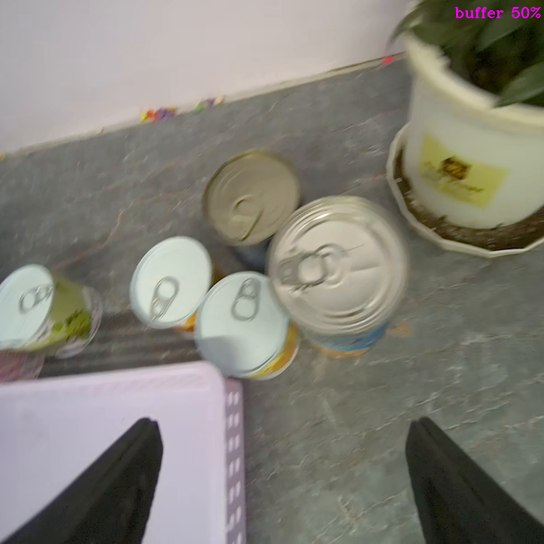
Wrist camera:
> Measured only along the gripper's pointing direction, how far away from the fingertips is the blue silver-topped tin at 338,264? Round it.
4in
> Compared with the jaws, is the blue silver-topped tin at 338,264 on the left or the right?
Right
